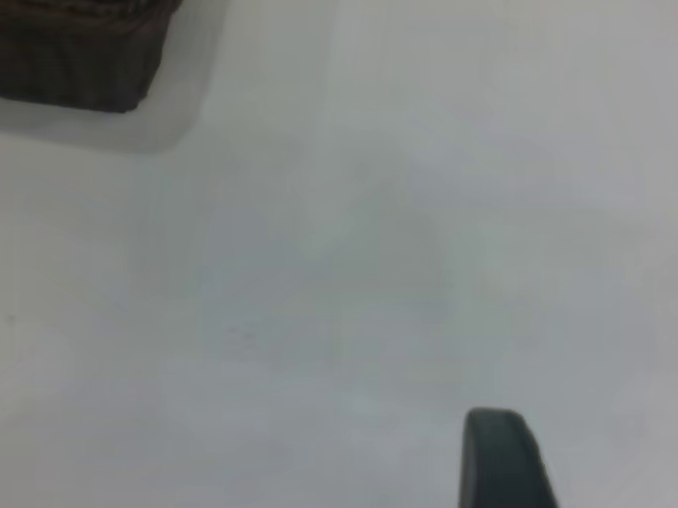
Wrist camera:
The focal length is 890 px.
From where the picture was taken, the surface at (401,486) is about 42.7 centimetres away.
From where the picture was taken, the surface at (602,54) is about 57.1 centimetres away.
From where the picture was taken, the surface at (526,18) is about 57.7 centimetres away.
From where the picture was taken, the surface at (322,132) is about 51.5 centimetres away.
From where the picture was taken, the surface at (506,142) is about 52.9 centimetres away.
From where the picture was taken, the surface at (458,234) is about 49.6 centimetres away.
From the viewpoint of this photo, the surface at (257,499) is 41.5 centimetres away.
